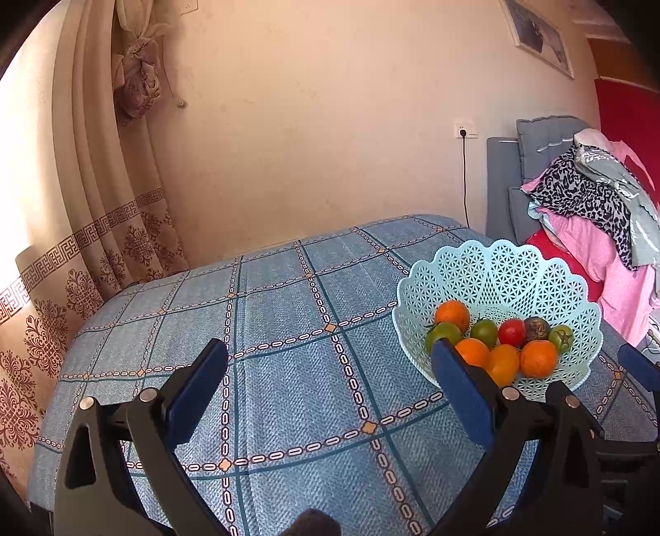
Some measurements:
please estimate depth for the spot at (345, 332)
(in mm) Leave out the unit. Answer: 283
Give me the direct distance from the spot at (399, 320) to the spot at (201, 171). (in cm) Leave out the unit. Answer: 107.8
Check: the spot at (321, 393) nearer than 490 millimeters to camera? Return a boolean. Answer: true
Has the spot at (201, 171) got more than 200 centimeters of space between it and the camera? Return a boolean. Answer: false
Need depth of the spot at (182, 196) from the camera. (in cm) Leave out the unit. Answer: 98.6
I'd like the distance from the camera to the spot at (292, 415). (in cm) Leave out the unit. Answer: 20.1
